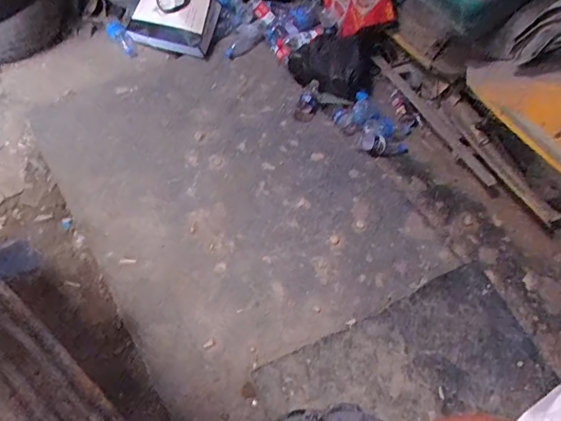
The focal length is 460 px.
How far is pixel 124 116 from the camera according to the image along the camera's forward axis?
1.464m

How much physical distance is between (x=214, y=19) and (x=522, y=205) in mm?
1114

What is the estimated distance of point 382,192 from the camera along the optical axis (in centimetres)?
152.6

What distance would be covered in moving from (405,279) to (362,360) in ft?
0.912

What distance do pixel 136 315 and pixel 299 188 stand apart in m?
0.646

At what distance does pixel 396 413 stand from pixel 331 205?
0.646 m

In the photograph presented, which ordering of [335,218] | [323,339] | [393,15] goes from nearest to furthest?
1. [393,15]
2. [323,339]
3. [335,218]

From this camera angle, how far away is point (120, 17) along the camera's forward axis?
4.735ft

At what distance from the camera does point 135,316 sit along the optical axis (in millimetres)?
1377

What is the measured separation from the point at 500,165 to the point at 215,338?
3.343 ft

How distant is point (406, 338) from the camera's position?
1334mm

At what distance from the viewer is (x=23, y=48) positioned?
1422 mm

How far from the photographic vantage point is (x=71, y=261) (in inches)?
55.25

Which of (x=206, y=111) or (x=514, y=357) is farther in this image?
(x=206, y=111)

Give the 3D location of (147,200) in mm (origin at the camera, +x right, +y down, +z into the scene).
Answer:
(-427, -33, 1474)

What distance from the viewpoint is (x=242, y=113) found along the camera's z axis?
1.585m

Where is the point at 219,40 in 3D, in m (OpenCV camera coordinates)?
(-0.198, -0.550, 1.485)

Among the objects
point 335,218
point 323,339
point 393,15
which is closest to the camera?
point 393,15

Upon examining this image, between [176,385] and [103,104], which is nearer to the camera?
[176,385]

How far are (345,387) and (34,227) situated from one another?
41.11 inches

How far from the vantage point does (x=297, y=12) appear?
1379mm

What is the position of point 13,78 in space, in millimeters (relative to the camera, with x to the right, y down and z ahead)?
(-843, -417, 1447)
